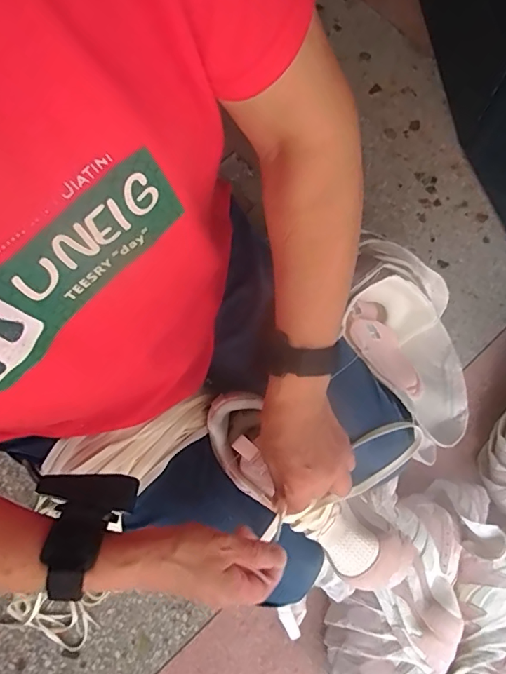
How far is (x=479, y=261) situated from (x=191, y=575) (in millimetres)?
882

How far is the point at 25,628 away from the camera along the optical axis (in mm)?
862

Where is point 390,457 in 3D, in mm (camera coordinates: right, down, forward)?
(144, 127, 490)

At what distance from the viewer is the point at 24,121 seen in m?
0.210

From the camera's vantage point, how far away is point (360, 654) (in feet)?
2.297

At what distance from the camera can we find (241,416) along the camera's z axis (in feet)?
1.775

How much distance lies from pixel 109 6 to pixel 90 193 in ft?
0.261

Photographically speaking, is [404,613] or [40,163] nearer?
[40,163]

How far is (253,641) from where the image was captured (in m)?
0.829

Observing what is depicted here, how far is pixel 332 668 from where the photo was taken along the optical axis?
2.389ft

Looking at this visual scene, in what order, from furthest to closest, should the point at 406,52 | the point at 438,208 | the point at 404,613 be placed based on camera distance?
the point at 406,52 → the point at 438,208 → the point at 404,613

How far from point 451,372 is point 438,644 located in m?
0.415

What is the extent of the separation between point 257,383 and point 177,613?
578 mm

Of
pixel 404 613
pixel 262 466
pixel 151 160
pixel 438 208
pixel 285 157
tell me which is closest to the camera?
pixel 151 160

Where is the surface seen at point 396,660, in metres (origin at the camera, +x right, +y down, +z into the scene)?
(0.216, 0.487, 0.686)

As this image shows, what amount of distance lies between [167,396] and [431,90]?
1030 mm

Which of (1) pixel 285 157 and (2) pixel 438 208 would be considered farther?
(2) pixel 438 208

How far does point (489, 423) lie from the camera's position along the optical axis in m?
0.891

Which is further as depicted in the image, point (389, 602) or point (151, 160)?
point (389, 602)

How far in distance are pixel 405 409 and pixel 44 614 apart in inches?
30.48

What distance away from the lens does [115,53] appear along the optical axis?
0.212m

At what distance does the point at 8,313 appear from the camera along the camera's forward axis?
26.4 cm

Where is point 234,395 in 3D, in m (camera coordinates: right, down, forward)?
(-0.018, 0.062, 0.501)
